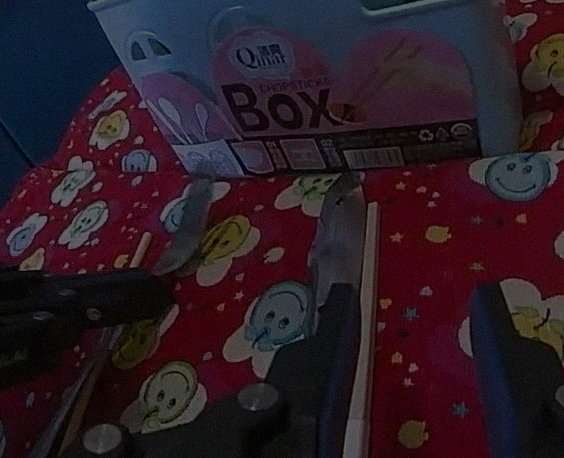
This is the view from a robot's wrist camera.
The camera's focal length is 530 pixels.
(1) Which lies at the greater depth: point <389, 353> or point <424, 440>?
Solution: Point <389, 353>
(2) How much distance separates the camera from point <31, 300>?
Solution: 17.7 centimetres
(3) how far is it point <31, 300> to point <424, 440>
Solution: 14.1 centimetres
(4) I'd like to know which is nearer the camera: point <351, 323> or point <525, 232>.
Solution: Point <351, 323>
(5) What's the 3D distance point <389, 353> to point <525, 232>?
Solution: 6.2 centimetres
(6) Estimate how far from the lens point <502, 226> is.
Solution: 17.2 centimetres
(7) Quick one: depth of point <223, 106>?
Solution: 23.7 centimetres
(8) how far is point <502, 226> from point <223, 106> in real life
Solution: 13.5 centimetres
